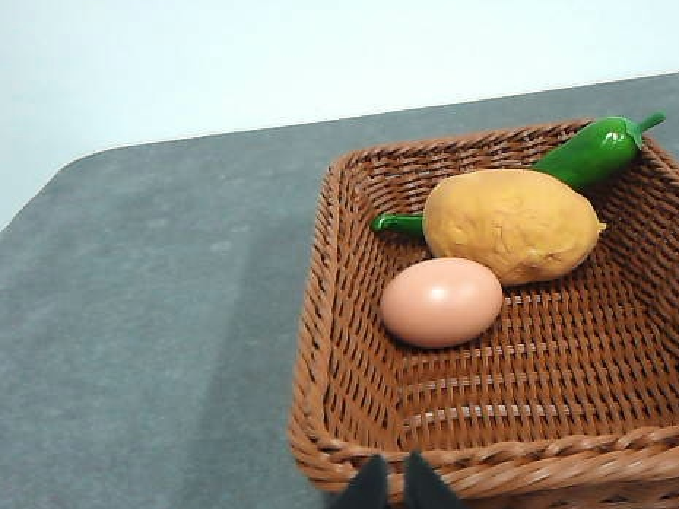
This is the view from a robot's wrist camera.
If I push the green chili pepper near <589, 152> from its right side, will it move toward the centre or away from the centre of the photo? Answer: toward the centre
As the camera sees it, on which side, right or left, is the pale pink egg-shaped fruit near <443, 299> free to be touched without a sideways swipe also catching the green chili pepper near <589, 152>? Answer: left
